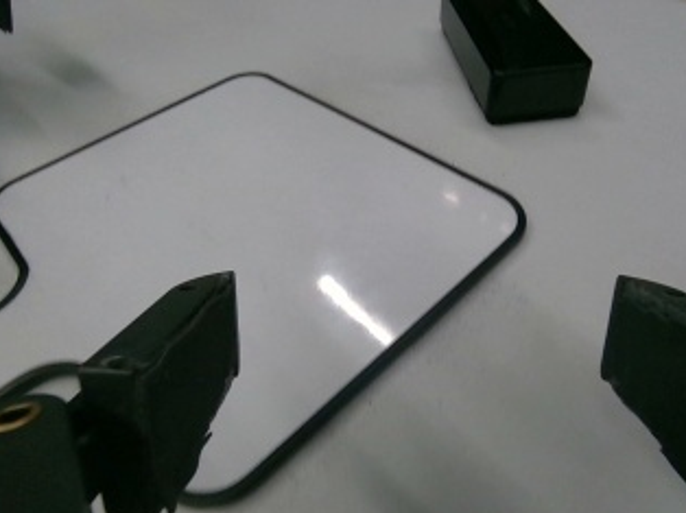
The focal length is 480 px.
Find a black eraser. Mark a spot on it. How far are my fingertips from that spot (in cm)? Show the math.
Where the fingertips would meet: pixel (410, 289), depth: about 11.2 cm
Black eraser: pixel (525, 64), depth: about 22.4 cm
Ahead = object depth - fingertip depth = 22.4 - 11.2 = 11.2 cm
Right of the fingertips: about 6.4 cm
Down from the fingertips: about -10.0 cm
Total distance = sqrt(ahead^2 + right^2 + down^2) = sqrt(11.2^2 + 6.4^2 + (-10.0)^2) = 16.3 cm
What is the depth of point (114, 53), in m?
0.339
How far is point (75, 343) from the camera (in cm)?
16.7
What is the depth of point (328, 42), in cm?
31.9
